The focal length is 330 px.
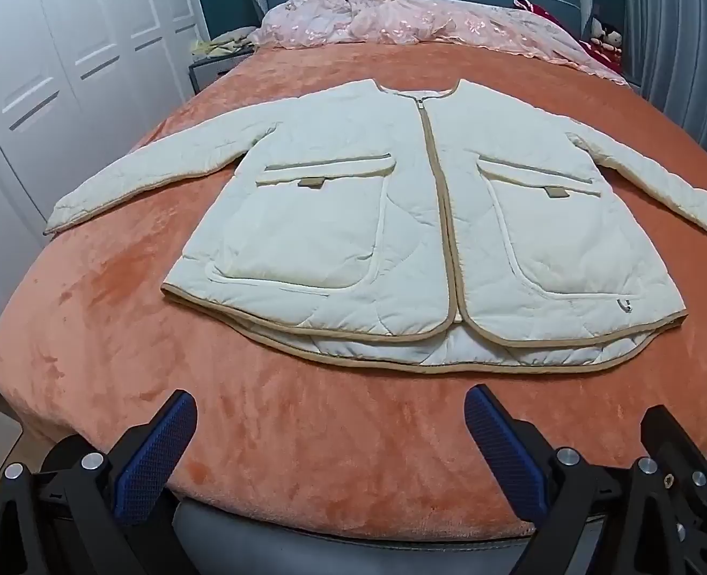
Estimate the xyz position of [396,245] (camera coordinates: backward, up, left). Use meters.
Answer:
(-0.272, 0.035, -0.036)

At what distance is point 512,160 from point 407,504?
1.263ft

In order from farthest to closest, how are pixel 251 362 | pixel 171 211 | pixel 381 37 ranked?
pixel 381 37
pixel 171 211
pixel 251 362

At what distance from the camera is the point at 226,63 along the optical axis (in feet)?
4.687

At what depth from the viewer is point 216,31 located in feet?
4.946

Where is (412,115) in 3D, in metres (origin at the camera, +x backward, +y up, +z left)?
(-0.467, 0.270, -0.098)

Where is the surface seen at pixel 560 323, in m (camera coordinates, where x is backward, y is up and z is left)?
(-0.210, -0.026, -0.155)

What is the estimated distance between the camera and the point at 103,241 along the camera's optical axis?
34.6 cm

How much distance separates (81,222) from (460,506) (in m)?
0.593

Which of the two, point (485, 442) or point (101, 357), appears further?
point (101, 357)

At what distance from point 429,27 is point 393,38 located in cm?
17.1

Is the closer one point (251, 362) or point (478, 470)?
point (478, 470)

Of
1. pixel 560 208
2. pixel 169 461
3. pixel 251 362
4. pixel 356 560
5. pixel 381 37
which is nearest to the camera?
pixel 169 461

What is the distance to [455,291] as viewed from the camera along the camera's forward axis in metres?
0.238

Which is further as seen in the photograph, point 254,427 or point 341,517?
point 254,427

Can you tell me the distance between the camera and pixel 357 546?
0.164 m

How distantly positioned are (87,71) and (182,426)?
4.936 ft

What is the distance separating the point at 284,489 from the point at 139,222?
375 mm

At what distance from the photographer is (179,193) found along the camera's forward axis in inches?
15.78

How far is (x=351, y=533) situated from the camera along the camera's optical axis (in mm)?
165

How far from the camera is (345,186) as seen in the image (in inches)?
13.05

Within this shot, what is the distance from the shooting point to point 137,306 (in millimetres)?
269

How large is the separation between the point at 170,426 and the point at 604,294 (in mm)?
305
